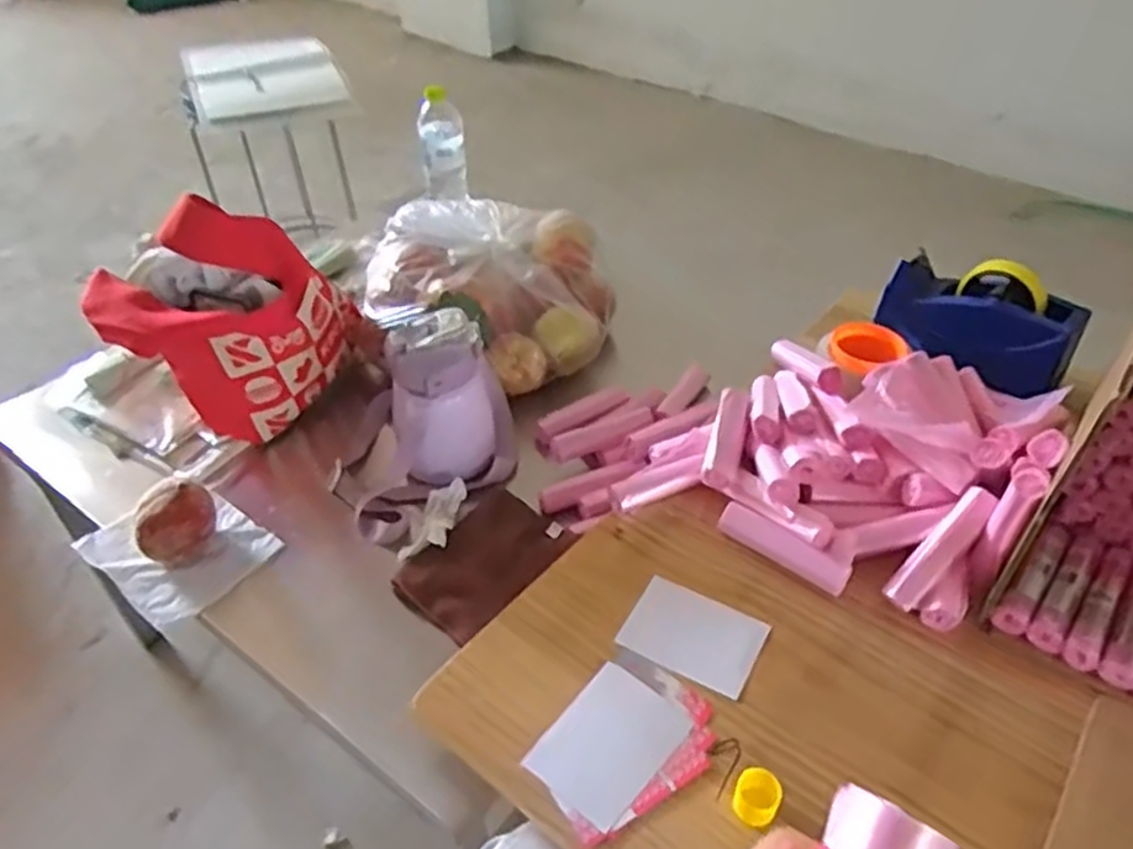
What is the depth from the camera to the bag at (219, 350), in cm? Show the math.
Edges: (155, 233), (319, 396)
True span parallel to the image plane ≈ 26.0 cm
Apparent span = √((319 − 155)² + (396 − 233)²) = 231 px
Focal length ≈ 840 px
Depth = focal length × true span / apparent span = 840 × 26.0 / 231 = 94.5 cm
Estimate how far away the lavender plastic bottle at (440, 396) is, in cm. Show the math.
Edges: (429, 313), (449, 483)
True span parallel to the image plane ≈ 17.9 cm
Apparent span = √((449 − 429)² + (483 − 313)²) = 171 px
Depth = focal length × true span / apparent span = 840 × 17.9 / 171 = 87.9 cm
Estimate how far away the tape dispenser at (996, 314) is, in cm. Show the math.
Edges: (886, 284), (1070, 362)
True span parallel to the image plane ≈ 21.7 cm
Apparent span = √((1070 − 886)² + (362 − 284)²) = 200 px
Depth = focal length × true span / apparent span = 840 × 21.7 / 200 = 91.1 cm
